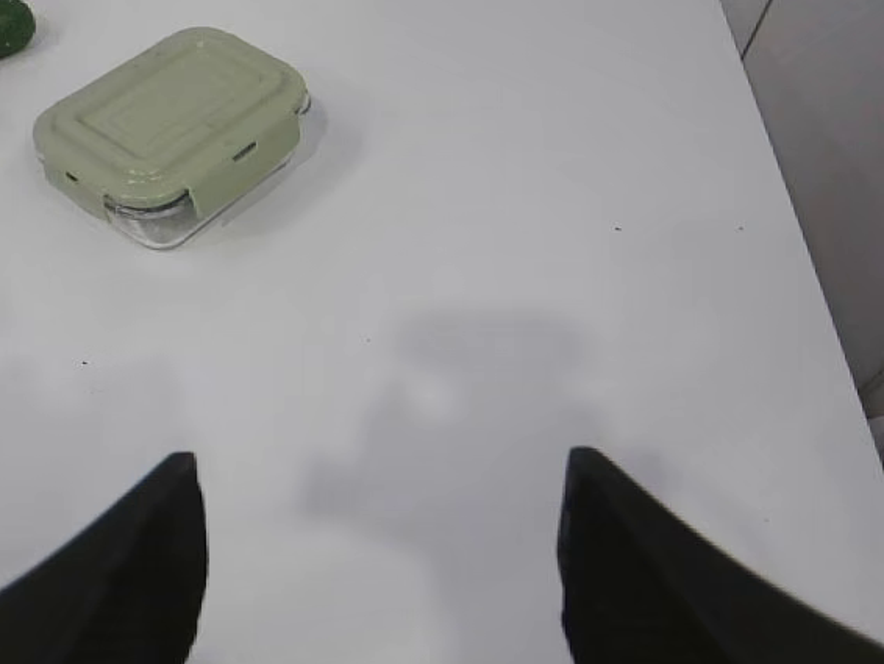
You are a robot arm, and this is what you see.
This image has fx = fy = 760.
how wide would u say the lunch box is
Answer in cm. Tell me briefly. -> 14.6 cm, roughly.
